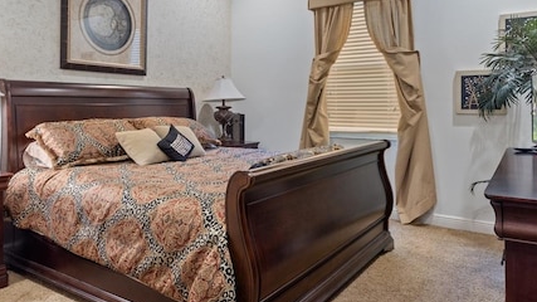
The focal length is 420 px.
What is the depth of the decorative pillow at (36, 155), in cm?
314.0
